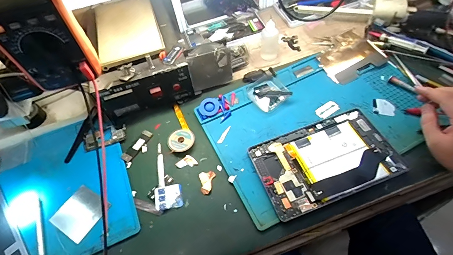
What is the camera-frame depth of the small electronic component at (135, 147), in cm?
46.9
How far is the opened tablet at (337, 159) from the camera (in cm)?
41.3
